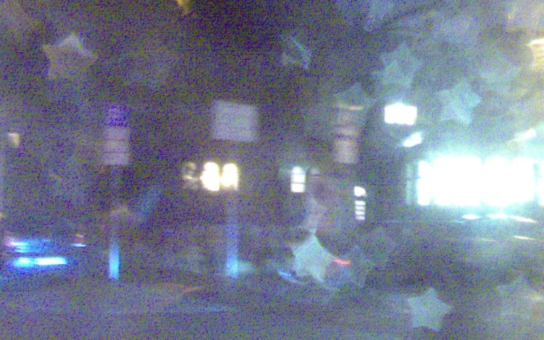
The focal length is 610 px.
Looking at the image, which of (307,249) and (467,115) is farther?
(467,115)

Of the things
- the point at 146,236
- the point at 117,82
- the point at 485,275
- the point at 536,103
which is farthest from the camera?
the point at 536,103

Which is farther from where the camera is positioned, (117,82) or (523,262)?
(117,82)

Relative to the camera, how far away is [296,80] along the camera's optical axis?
19179 millimetres

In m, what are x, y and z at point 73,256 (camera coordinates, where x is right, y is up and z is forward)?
(-3.72, -1.61, 12.22)

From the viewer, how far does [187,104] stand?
32.2 metres

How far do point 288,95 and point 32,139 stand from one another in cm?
1825

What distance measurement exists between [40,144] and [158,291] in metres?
21.2

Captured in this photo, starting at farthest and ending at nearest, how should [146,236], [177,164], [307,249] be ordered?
[177,164]
[146,236]
[307,249]

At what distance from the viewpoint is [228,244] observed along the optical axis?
12903 millimetres

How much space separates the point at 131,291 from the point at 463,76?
110 ft

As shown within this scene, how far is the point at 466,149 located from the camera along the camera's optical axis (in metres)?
30.9

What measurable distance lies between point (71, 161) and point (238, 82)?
29.5 ft

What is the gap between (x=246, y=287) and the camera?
38.7ft

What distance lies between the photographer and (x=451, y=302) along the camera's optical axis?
42.7 ft

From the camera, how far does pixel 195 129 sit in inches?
1267

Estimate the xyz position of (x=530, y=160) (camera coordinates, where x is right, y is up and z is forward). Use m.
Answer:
(13.44, 0.50, 30.68)

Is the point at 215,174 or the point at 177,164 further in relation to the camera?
the point at 215,174

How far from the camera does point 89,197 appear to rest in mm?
30681

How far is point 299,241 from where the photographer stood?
14.2 metres

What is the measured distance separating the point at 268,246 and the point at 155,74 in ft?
65.9

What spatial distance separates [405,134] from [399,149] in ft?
12.2

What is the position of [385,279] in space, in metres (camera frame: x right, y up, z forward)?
(2.56, -2.41, 13.53)
